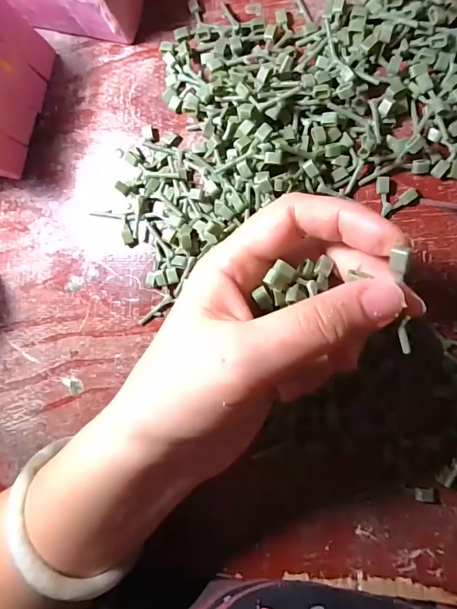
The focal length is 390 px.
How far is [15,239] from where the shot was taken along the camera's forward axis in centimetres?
25.2

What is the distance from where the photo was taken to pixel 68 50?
0.240m

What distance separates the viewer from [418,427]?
208 mm

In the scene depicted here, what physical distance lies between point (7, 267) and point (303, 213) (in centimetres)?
19.9

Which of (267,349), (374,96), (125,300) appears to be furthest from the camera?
(125,300)

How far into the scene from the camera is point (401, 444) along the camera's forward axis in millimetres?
211

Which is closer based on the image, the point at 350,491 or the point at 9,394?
the point at 350,491

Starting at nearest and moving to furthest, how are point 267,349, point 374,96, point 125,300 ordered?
1. point 267,349
2. point 374,96
3. point 125,300

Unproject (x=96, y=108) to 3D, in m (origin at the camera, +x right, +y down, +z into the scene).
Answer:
(-0.084, -0.126, 0.239)

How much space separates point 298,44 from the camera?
0.699ft

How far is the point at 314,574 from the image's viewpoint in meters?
0.227

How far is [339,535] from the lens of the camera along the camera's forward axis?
22.4cm

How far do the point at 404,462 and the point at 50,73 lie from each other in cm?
31.2

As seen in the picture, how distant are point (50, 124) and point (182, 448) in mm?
219

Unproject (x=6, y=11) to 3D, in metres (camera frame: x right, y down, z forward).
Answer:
(-0.119, -0.158, 0.195)

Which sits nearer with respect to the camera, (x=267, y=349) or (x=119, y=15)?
(x=267, y=349)

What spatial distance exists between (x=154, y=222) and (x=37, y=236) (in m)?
0.079

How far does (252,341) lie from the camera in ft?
0.428

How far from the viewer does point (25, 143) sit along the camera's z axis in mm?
239

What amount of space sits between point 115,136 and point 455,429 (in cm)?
25.5

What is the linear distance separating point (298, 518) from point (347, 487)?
32 millimetres

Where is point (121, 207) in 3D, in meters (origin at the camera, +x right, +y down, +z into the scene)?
(-0.066, -0.061, 0.237)

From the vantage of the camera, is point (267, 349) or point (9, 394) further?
point (9, 394)
